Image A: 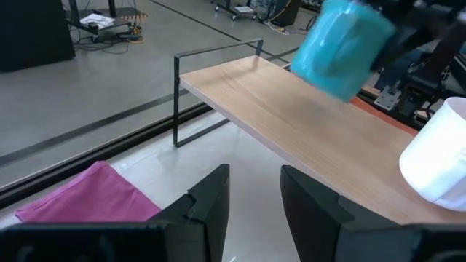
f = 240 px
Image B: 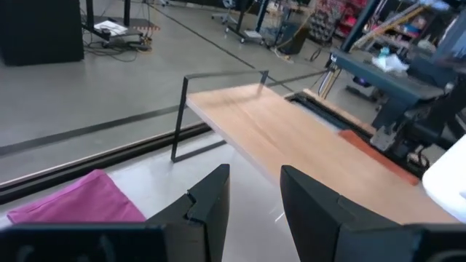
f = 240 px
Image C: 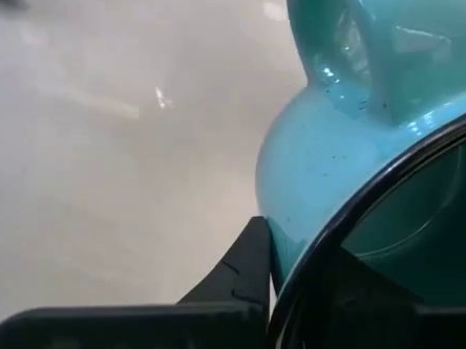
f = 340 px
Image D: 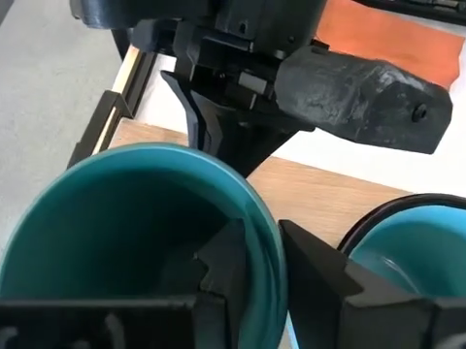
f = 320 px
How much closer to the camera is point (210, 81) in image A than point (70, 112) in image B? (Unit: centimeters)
131.8

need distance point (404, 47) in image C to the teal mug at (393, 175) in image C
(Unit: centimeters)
3.2

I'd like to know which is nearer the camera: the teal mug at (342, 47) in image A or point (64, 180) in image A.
teal mug at (342, 47) in image A

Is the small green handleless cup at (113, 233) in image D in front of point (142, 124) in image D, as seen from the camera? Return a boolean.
true

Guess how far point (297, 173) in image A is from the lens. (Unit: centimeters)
9.5

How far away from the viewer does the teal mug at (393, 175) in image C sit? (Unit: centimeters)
6.5

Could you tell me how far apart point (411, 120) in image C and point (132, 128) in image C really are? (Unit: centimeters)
18.8

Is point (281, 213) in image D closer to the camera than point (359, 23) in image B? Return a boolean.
true

